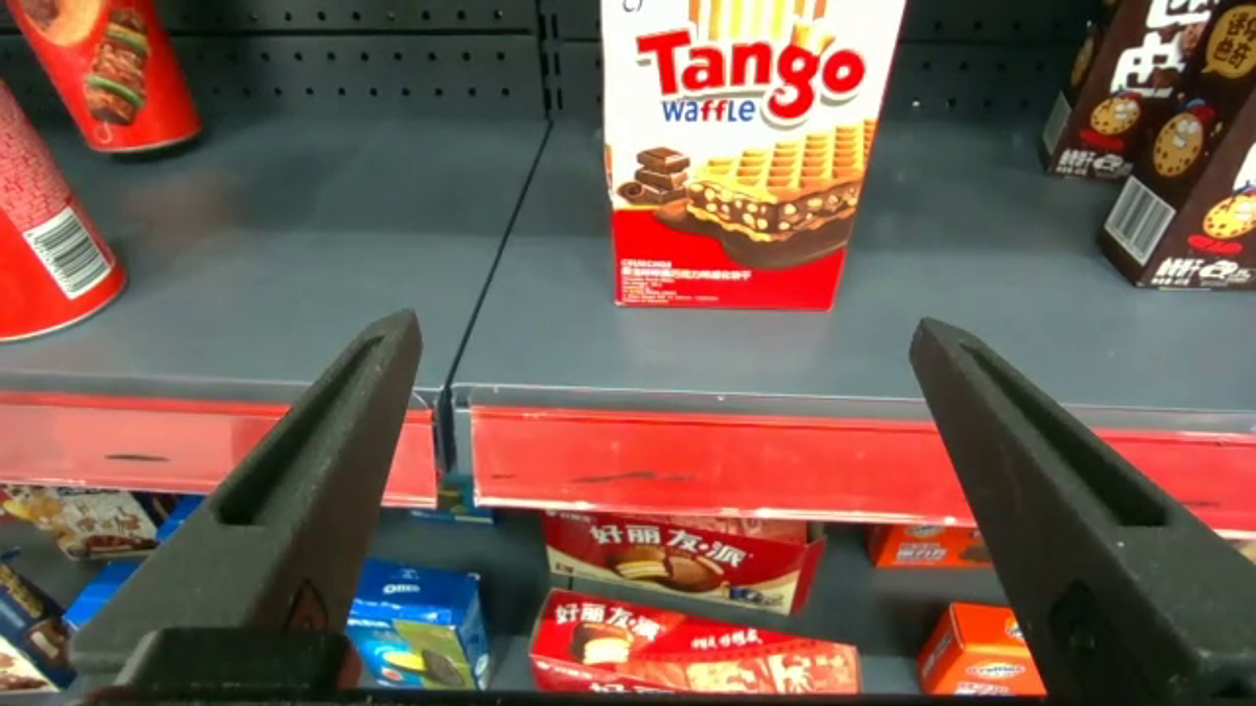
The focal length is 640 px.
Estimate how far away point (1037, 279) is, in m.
0.307
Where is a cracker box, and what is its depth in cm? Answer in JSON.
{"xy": [742, 79], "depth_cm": 22.9}
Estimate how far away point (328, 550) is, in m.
0.082
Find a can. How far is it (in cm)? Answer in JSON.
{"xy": [99, 40], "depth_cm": 38.7}
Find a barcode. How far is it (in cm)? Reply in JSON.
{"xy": [59, 238], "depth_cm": 28.4}
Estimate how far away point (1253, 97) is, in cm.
24.6
